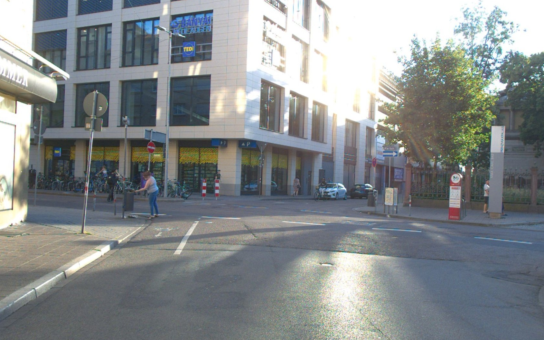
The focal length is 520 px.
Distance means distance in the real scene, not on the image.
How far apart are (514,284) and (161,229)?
9.21 meters

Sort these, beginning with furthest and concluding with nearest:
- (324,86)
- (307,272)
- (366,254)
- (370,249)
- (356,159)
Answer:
1. (356,159)
2. (324,86)
3. (370,249)
4. (366,254)
5. (307,272)

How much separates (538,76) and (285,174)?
132 ft

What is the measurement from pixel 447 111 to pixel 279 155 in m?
16.8

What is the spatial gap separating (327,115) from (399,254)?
38.7 metres

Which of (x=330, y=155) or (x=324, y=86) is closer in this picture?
(x=324, y=86)

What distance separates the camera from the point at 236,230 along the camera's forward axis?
1423 cm

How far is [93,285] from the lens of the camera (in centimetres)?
715

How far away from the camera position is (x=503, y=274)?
9743mm

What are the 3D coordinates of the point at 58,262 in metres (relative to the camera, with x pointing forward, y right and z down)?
(8.44, -3.50, 1.45)

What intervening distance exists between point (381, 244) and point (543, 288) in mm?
4320

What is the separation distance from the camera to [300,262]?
9391mm

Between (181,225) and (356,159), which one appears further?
(356,159)

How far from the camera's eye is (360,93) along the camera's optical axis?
62892mm

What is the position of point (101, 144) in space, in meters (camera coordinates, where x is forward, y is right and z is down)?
(42.92, -14.14, -2.03)

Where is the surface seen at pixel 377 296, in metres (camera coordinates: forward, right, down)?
(7.12, 1.44, 1.65)

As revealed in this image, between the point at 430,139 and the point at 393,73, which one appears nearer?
the point at 393,73

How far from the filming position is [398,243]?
1276 cm

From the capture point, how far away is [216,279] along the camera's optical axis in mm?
7766

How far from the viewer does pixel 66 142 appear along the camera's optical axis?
4477 centimetres

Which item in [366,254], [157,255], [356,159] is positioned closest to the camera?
[157,255]

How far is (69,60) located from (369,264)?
3910 cm

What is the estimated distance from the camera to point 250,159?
39.4 m
